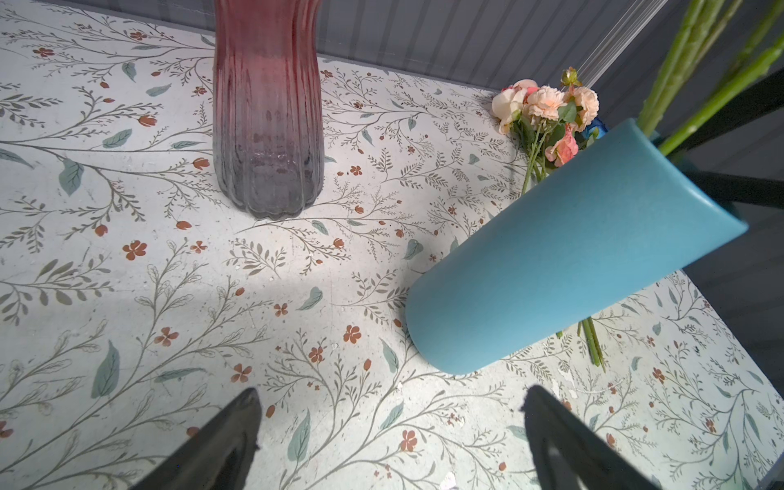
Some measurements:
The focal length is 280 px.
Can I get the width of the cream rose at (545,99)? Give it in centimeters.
The cream rose at (545,99): about 6.5 centimeters.
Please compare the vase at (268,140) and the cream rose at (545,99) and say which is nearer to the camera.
Going with the vase.
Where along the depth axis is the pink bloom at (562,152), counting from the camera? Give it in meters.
It's 0.489 meters away.
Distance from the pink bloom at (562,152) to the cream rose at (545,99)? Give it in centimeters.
Straight line: 9.2 centimeters.
